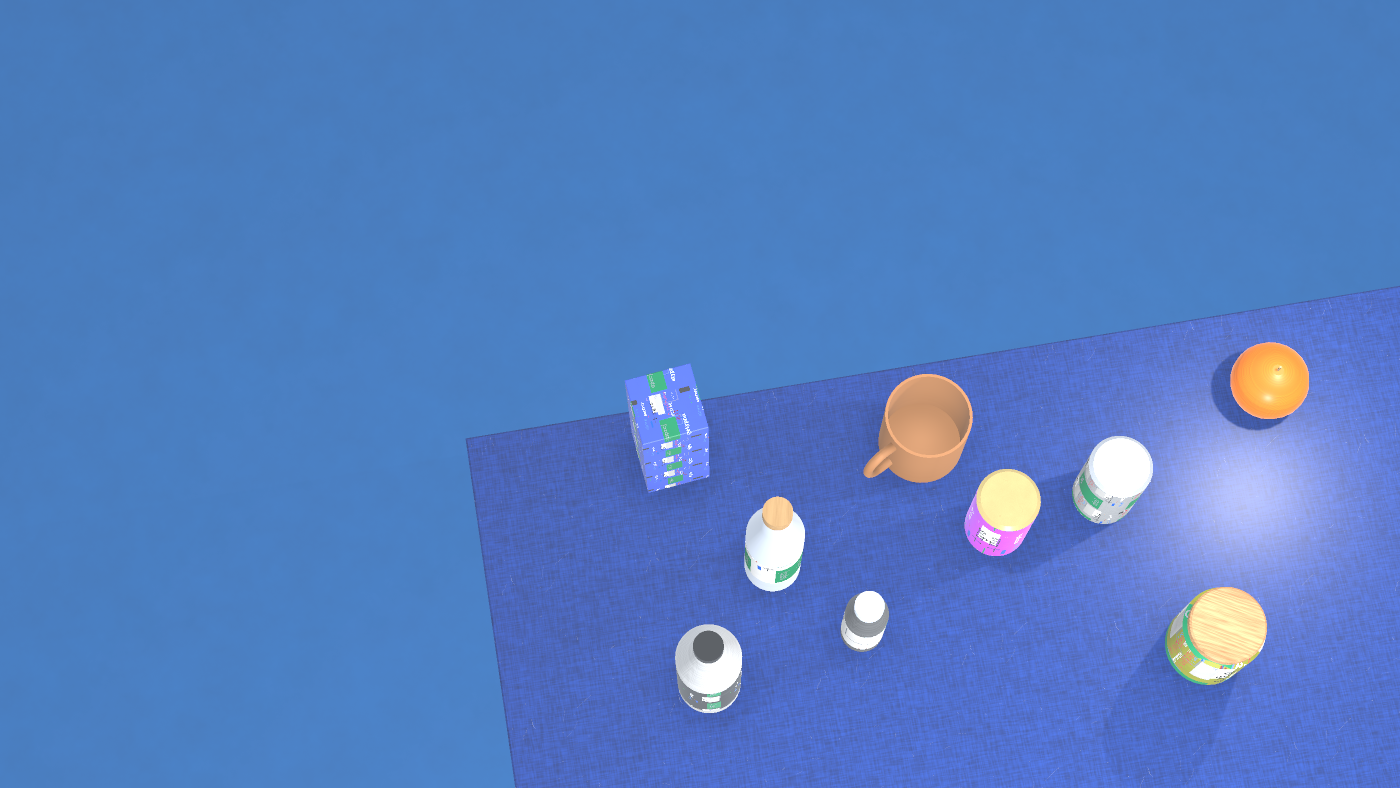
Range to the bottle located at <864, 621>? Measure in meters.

2.23 metres

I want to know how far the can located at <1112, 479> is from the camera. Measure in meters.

2.27 metres

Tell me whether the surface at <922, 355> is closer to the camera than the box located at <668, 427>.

no

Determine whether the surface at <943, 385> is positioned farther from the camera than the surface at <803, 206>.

no

